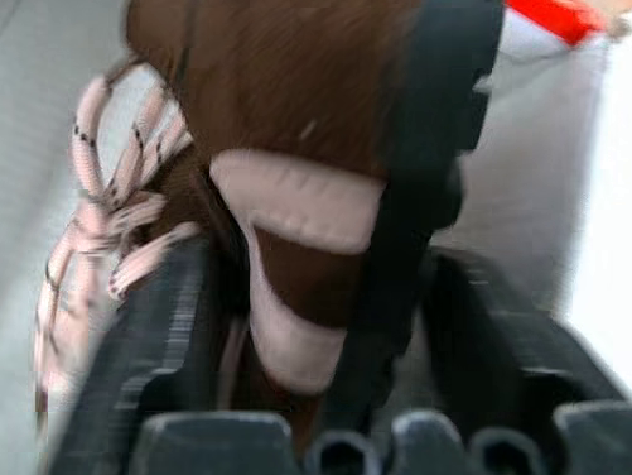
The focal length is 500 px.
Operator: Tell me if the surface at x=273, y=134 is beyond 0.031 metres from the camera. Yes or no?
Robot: Yes
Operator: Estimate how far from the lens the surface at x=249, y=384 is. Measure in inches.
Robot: 3.3 inches
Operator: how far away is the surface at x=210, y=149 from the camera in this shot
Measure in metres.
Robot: 0.067 metres
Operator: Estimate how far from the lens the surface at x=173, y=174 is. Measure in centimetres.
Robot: 9.9 centimetres
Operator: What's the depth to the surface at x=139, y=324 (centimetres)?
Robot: 6.5 centimetres
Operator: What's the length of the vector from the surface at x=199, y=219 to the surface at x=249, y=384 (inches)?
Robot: 1.2 inches
